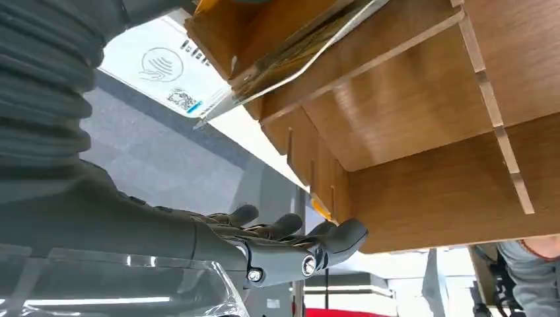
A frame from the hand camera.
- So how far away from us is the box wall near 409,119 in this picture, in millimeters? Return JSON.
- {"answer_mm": 174}
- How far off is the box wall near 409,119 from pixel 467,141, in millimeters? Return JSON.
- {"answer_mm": 37}
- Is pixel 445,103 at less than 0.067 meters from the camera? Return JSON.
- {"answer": false}
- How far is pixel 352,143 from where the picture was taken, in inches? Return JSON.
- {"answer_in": 7.8}
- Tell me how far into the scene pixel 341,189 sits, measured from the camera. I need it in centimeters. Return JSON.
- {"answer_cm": 20.0}
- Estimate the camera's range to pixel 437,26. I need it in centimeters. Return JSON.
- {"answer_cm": 10.0}
